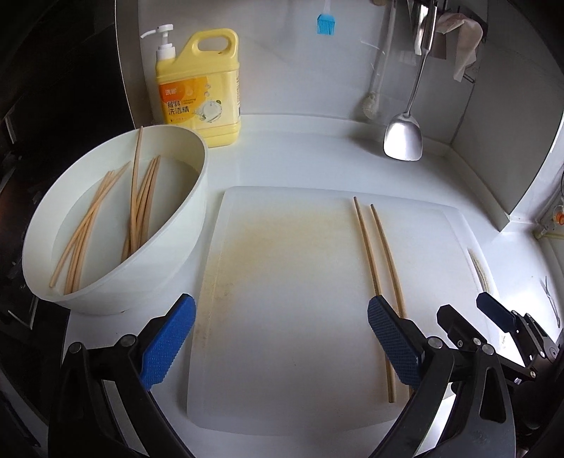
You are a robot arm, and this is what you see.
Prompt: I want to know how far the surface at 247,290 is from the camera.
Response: 19.1 centimetres.

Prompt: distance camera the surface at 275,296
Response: 18.9 centimetres.

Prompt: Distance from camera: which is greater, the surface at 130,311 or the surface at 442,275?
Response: The surface at 442,275.

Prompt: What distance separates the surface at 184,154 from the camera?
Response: 27.9 centimetres.

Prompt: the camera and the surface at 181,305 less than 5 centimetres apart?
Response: No.

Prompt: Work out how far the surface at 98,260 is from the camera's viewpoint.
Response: 18.1 centimetres.

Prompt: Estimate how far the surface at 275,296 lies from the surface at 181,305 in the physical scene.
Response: 10.8 centimetres.

